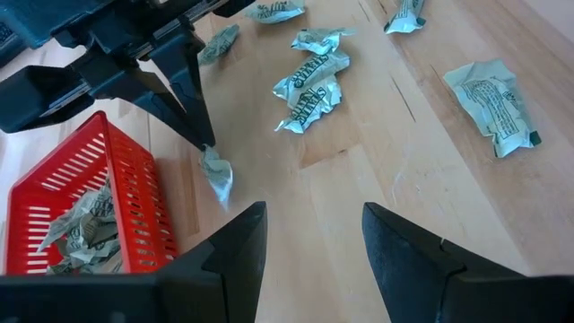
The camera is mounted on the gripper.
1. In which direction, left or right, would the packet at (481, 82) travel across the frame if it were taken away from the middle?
right
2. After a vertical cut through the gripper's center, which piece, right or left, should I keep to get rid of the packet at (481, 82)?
left
